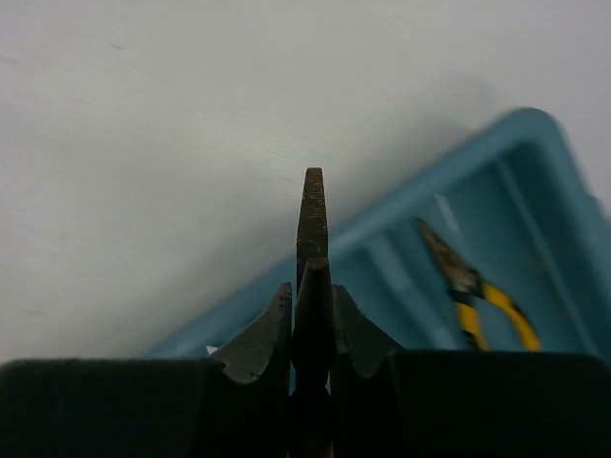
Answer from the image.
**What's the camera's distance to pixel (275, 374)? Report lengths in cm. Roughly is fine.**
approx. 7 centimetres

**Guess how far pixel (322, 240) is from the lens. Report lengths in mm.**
approx. 129 millimetres

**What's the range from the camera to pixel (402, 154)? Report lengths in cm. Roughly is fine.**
approx. 32 centimetres

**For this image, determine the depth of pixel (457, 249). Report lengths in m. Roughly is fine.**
approx. 0.32 metres

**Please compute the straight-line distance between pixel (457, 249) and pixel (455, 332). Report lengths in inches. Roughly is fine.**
approx. 3 inches

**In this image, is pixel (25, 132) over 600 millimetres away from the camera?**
no

